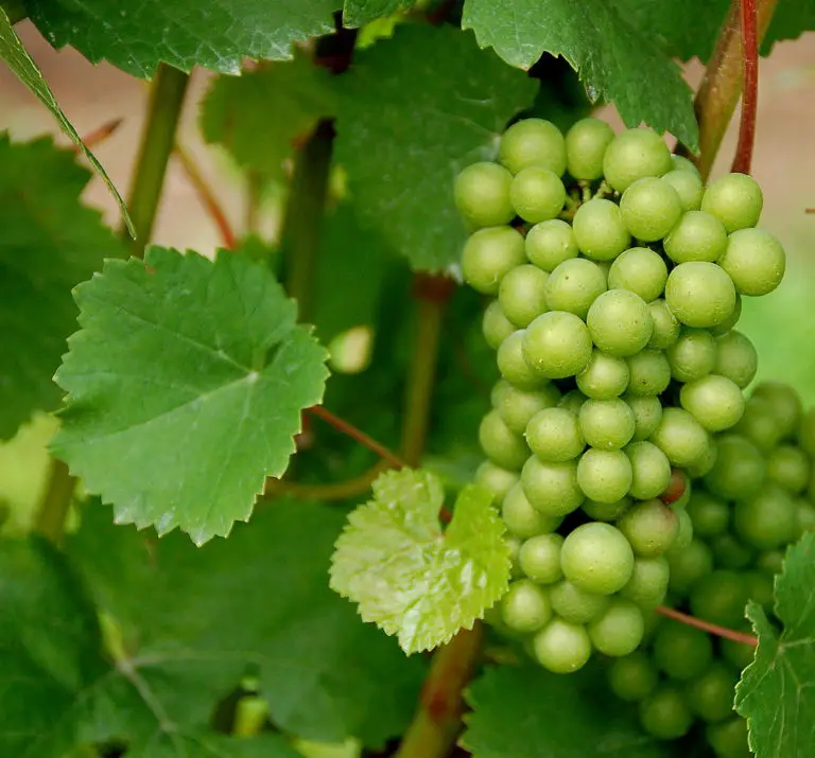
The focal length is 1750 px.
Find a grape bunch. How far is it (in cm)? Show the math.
Pixel: (604, 364)
Opposite edges: (583, 665), (621, 135)
Size in pixels = sqrt((621 - 583)**2 + (665 - 135)**2) = 531 px
Physical size ~ 10.4 cm
Depth = focal length * physical size / size in pixels = 1750 * 10.4 / 531 = 34.3 cm
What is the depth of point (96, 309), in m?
0.363
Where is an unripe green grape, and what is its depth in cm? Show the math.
Pixel: (596, 558)
Opposite edges: (568, 535), (627, 581)
Size in pixels = sqrt((627 - 568)**2 + (581 - 535)**2) = 75 px
Physical size ~ 1.4 cm
Depth = focal length * physical size / size in pixels = 1750 * 1.4 / 75 = 32.7 cm
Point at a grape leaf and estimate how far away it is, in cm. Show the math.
Pixel: (249, 624)
Opposite edges: (71, 542), (415, 698)
Size in pixels = sqrt((415 - 71)**2 + (698 - 542)**2) = 378 px
Physical size ~ 9.4 cm
Depth = focal length * physical size / size in pixels = 1750 * 9.4 / 378 = 43.5 cm
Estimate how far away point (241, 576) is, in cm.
43.4
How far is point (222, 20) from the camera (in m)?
0.363
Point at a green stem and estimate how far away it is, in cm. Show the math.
Pixel: (306, 214)
Opposite edges: (301, 320), (321, 121)
Size in pixels = sqrt((321 - 301)**2 + (320 - 121)**2) = 200 px
Physical size ~ 5.2 cm
Depth = focal length * physical size / size in pixels = 1750 * 5.2 / 200 = 45.5 cm
